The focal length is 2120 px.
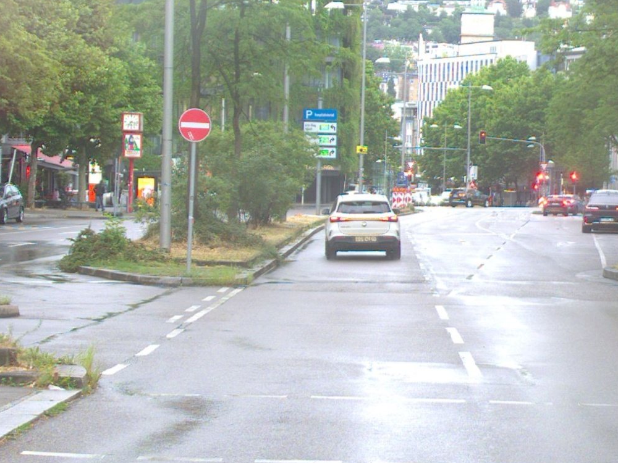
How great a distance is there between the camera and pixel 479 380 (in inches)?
732

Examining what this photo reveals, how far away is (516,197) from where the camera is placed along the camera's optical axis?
42026 millimetres

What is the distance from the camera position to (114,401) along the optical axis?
16154 mm

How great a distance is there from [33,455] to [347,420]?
3.12 meters

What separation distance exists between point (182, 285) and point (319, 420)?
2108cm

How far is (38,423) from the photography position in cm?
1410

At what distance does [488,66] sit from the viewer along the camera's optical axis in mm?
41777

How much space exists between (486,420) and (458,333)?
10163mm

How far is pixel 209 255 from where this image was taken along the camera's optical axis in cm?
4239

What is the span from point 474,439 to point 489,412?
192 cm

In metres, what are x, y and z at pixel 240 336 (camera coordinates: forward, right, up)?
(24.22, -0.79, -1.19)

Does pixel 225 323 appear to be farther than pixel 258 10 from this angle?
No

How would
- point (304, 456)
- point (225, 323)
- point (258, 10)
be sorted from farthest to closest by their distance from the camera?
1. point (258, 10)
2. point (225, 323)
3. point (304, 456)

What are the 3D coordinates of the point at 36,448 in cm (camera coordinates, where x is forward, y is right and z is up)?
(1309, -168, -133)

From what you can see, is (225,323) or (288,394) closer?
(288,394)

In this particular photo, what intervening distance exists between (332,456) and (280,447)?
1.85 ft

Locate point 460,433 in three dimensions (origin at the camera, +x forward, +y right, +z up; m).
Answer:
(14.36, 1.03, -1.37)

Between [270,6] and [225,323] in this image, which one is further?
[270,6]

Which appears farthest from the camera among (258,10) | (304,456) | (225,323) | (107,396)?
(258,10)

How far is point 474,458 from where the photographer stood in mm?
13004

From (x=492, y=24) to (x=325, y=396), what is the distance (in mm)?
25742

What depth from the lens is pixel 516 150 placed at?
137 ft

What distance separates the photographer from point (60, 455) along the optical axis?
1250cm
